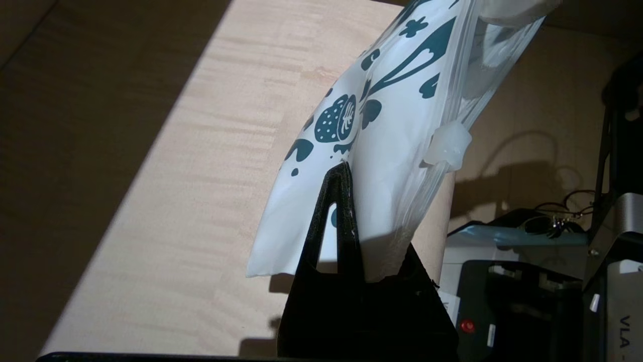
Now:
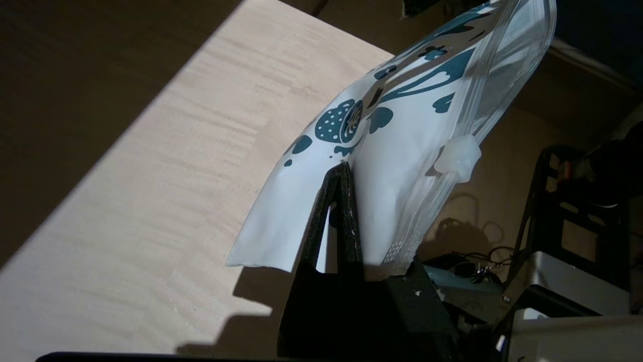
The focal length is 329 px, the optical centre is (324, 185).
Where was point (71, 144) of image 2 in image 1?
[99, 181]
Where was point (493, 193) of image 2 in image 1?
[557, 134]
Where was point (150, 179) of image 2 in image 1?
[177, 201]
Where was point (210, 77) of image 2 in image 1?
[217, 83]
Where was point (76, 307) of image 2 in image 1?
[133, 340]
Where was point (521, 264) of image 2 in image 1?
[607, 210]
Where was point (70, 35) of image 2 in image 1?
[80, 74]
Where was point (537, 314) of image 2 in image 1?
[637, 266]
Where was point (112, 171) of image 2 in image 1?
[141, 200]
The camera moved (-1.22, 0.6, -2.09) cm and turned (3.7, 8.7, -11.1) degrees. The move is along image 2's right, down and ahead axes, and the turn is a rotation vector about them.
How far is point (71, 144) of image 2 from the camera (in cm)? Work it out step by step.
In image 1: (99, 181)
Lens distortion: small
With the camera's turn undone = (99, 181) rotated by (-3.7, -8.7, 11.1) degrees = (21, 149)
Shift in x = 21 - 71 = -50 px
Pixels from centre = 21 - 324 = -303 px
Depth = (focal length * move right - pixels from centre * move ahead) / shift = (329 * (-1.22) - (-303) * (-2.09)) / (-50) = (-401.38 - 633.27) / (-50) = -1034.65 / (-50) = 20.7 cm
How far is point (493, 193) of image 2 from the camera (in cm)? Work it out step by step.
In image 1: (557, 134)
Lens distortion: small
With the camera's turn undone = (557, 134) rotated by (-3.7, -8.7, 11.1) degrees = (491, 196)
Shift in y = 196 - 193 = 3 px, too small to triangulate
Estimated depth ≈ 117.0 cm
